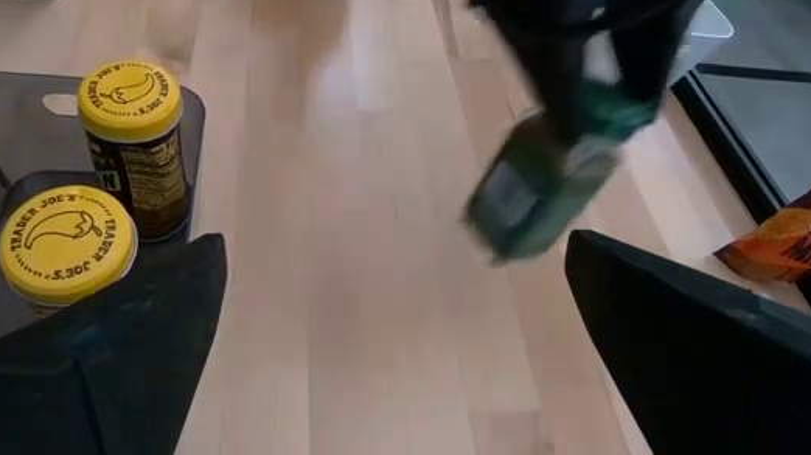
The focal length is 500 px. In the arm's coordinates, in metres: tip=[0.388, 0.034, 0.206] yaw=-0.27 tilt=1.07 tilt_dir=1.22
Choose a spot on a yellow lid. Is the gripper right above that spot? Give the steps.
Yellow lid: at (69, 239)
Where the gripper would land: below the picture
Error right in the picture: about -0.106 m
Error up in the picture: about 0.049 m
Picture right, in the arm's axes = (cos(yaw), sin(yaw)) = (cos(-0.27), sin(-0.27)) = (0.964, -0.267)
Picture up, in the arm's axes = (-sin(yaw), cos(yaw)) = (0.267, 0.964)
Move = error right * picture right + error up * picture up = -0.106 * (0.964, -0.267) + 0.049 * (0.267, 0.964) = (-0.089, 0.076) m
Target = tip + move = (0.388, 0.034) + (-0.089, 0.076) = (0.299, 0.110) m
Length of the move = sqrt((-0.089)^2 + 0.076^2) = 0.117 m
Lined up (within 0.02 m)? 0.117 >= 0.02, so no
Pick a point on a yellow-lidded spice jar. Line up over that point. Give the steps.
Yellow-lidded spice jar: at (131, 90)
Where the gripper would land: below the picture
Error right in the picture: about -0.104 m
Error up in the picture: about 0.132 m
Picture right, in the arm's axes = (cos(yaw), sin(yaw)) = (cos(-0.27), sin(-0.27)) = (0.964, -0.267)
Picture up, in the arm's axes = (-sin(yaw), cos(yaw)) = (0.267, 0.964)
Move = error right * picture right + error up * picture up = -0.104 * (0.964, -0.267) + 0.132 * (0.267, 0.964) = (-0.065, 0.155) m
Target = tip + move = (0.388, 0.034) + (-0.065, 0.155) = (0.323, 0.189) m
Length of the move = sqrt((-0.065)^2 + 0.155^2) = 0.168 m
Already lined up (within 0.02 m)? 0.168 >= 0.02, so no
